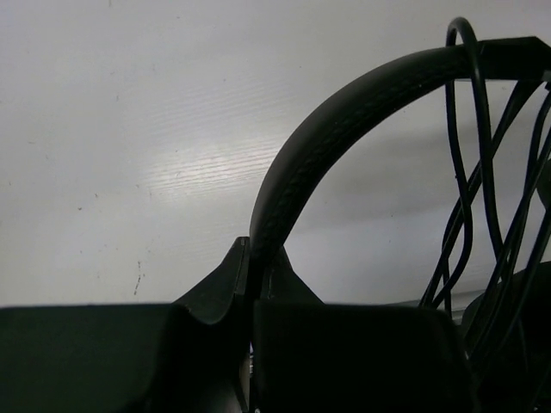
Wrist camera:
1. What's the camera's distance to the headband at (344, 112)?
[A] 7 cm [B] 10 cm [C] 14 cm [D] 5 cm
[B]
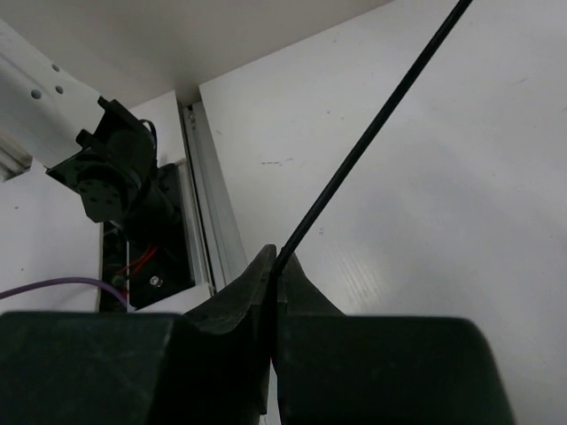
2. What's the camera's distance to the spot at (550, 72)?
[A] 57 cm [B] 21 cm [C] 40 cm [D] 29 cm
[C]
